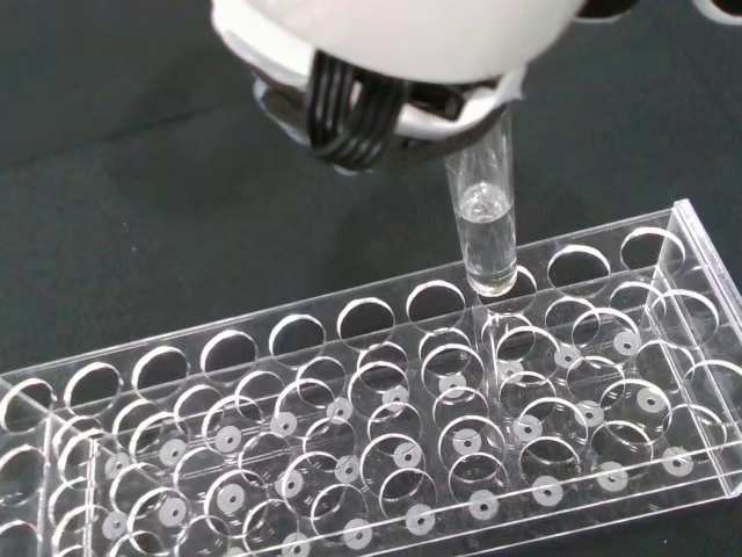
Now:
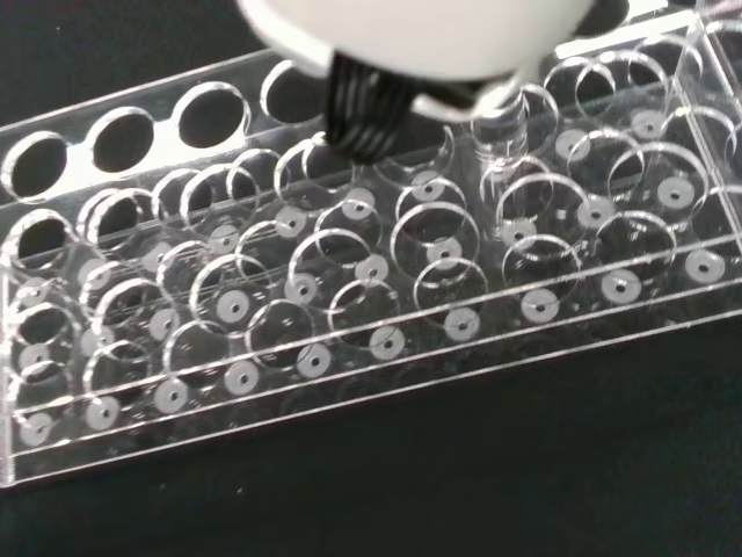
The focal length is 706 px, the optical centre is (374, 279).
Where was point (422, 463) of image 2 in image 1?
out of view
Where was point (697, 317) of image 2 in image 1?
[673, 504]
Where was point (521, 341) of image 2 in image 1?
[533, 523]
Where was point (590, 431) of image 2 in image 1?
out of view
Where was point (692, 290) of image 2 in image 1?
[668, 486]
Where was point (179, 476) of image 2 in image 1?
out of view
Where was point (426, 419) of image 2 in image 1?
out of view
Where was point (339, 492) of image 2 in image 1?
out of view
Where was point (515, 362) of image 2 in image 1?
[529, 541]
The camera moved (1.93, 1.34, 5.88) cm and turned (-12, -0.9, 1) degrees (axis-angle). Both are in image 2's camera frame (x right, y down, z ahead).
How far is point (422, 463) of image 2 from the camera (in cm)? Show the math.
Same point in image 1: out of view, so can't triangulate
Depth ~ 21.0 cm
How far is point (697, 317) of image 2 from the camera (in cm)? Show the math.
Same point in image 1: (673, 504)
Lens distortion: small
With the camera's turn undone = (673, 504) rotated by (12, 0.9, -1) degrees = (676, 345)
Disparity in y = 345 - 317 = 28 px
Pixels from centre = 345 - 279 = 66 px
Depth = (focal length * move down - pixels from centre * move ahead) / disparity = (706 * 1.34 - 66 * 5.88) / 28 = (946.04 - 388.08) / 28 = 557.96 / 28 = 19.9 cm
